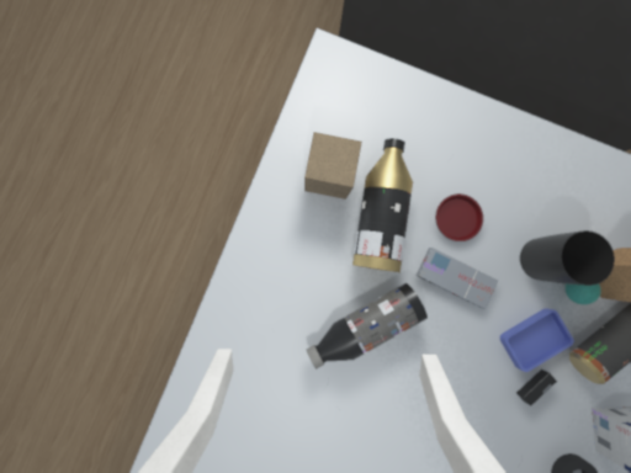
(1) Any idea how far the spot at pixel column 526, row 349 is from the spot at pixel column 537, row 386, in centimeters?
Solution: 5.1
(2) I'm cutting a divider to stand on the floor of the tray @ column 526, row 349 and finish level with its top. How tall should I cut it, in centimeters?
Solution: 1.3
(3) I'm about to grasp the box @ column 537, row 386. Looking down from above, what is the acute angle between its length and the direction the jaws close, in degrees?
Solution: 42
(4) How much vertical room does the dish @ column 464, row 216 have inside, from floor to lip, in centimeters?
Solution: 0.9
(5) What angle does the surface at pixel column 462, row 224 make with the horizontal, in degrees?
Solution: 0
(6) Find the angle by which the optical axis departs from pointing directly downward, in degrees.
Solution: 4
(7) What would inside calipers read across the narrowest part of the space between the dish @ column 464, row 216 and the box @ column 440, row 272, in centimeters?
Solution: 2.3
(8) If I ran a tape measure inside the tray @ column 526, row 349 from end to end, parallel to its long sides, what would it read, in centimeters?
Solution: 8.0
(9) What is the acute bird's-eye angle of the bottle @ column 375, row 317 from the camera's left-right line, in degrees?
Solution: 28
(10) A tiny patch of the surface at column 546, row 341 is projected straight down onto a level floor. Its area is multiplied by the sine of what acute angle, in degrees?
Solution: 89
